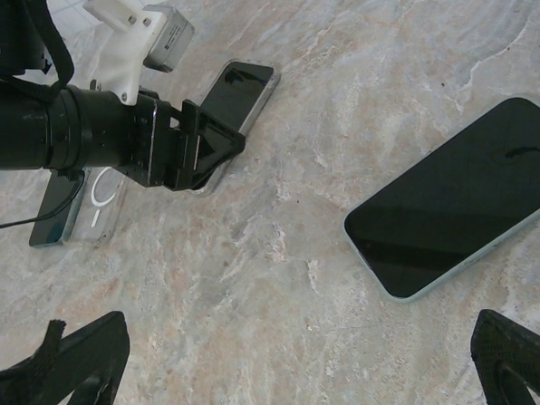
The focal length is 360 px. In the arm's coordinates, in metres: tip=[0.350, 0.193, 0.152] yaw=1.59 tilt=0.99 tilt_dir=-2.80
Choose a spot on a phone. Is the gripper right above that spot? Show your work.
Phone: pixel (510, 166)
Where the gripper would land: (405, 356)
Gap right in the picture ≈ 0.079 m
Gap up in the picture ≈ 0.104 m
Picture right, in the arm's axes = (cos(yaw), sin(yaw)) = (cos(1.59), sin(1.59)) = (-0.019, 1.000)
Picture up, in the arm's axes = (-sin(yaw), cos(yaw)) = (-1.000, -0.019)
Move = gap right * picture right + gap up * picture up = 0.079 * (-0.019, 1.000) + 0.104 * (-1.000, -0.019) = (-0.106, 0.077) m
Goal = tip + move = (0.350, 0.193) + (-0.106, 0.077) = (0.244, 0.270) m
Distance to move = sqrt((-0.106)^2 + 0.077^2) = 0.131 m
Lined up (within 0.02 m)? 0.131 >= 0.02, so no
